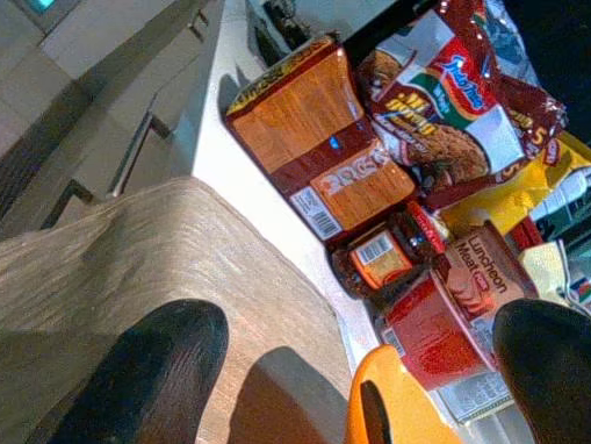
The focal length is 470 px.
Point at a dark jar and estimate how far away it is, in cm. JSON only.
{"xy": [382, 258], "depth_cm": 46.8}
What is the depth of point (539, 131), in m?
0.47
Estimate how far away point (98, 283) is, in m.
0.24
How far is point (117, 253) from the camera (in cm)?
25.4
